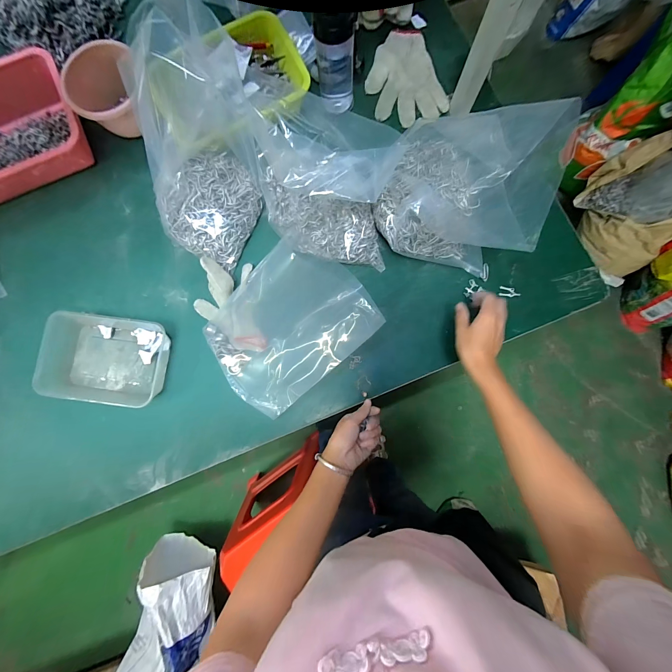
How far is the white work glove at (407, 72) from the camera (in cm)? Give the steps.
Edges: (394, 29), (431, 119)
True size ≈ 19.5 cm
Apparent size = √((431 − 394)² + (119 − 29)²) = 97 px
Focal length ≈ 300 px
Depth = focal length × true size ÷ apparent size = 300 × 19.5 ÷ 97 = 60.3 cm
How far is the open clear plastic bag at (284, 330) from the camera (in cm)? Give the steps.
Edges: (230, 388), (348, 269)
True size ≈ 27.7 cm
Apparent size = √((348 − 230)² + (388 − 269)²) = 168 px
Depth = focal length × true size ÷ apparent size = 300 × 27.7 ÷ 168 = 49.5 cm
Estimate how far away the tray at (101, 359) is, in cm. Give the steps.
Edges: (39, 351), (167, 368)
True size ≈ 23.6 cm
Apparent size = √((167 − 39)² + (368 − 351)²) = 129 px
Depth = focal length × true size ÷ apparent size = 300 × 23.6 ÷ 129 = 54.9 cm
